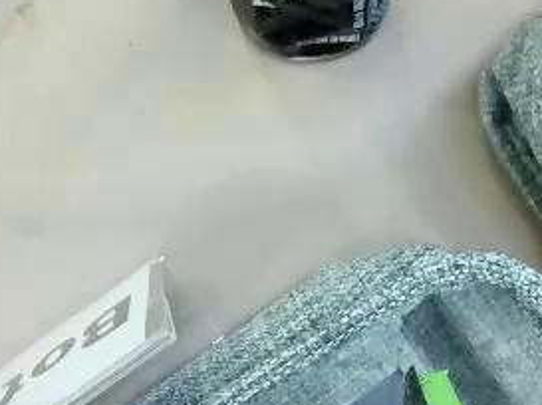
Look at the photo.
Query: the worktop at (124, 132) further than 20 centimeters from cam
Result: Yes.
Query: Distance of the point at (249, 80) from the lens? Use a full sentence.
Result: The camera is separated from the point at (249, 80) by 25.5 centimeters.
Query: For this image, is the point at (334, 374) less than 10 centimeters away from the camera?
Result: No.
